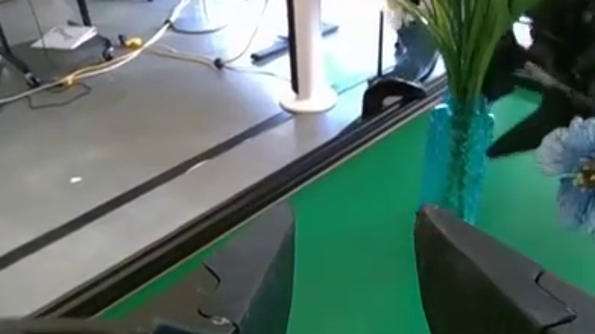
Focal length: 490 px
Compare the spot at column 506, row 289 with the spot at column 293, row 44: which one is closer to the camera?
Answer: spot at column 506, row 289
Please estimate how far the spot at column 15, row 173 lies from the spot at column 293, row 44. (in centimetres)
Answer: 142.4
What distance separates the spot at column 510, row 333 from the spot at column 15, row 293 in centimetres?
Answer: 184.4
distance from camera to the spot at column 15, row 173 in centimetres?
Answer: 218.7
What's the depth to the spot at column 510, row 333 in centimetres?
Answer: 7.1
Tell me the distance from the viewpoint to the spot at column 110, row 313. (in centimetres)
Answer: 40.0
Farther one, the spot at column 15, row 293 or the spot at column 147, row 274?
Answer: spot at column 15, row 293
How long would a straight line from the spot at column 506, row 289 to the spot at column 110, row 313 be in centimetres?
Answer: 38.7
